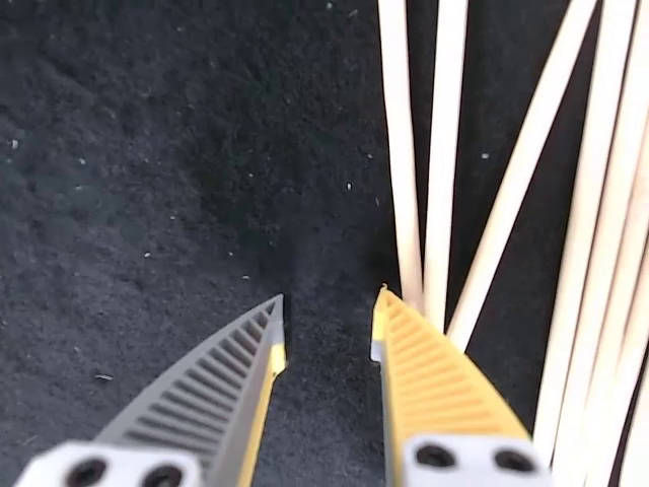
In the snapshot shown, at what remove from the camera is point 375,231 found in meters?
0.13

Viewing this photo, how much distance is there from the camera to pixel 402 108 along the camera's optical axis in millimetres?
116

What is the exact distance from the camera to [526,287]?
0.13m

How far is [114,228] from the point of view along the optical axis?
13.7cm

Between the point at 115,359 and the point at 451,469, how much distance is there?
0.12 m

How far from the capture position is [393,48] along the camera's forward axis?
0.366ft

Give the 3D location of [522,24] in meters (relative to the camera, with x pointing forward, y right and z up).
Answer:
(0.109, 0.049, 0.050)

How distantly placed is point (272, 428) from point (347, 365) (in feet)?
0.12

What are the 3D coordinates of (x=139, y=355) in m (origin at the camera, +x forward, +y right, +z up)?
(0.149, -0.056, -0.038)

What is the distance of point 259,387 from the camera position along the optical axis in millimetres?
102

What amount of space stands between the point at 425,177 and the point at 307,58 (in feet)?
0.14

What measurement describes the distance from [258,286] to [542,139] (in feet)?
0.28

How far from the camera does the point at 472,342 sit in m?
0.14

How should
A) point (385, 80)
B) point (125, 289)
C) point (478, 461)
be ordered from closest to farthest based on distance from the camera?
point (478, 461)
point (385, 80)
point (125, 289)

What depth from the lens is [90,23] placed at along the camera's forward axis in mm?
120

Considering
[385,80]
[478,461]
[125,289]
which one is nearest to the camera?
[478,461]

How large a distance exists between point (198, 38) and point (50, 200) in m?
0.07

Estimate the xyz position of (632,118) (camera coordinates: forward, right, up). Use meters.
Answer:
(0.110, 0.076, 0.029)

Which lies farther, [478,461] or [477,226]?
[477,226]

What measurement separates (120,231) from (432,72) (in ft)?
0.32

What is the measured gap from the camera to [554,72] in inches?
4.32

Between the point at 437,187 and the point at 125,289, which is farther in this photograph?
the point at 125,289

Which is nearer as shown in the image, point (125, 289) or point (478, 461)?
point (478, 461)
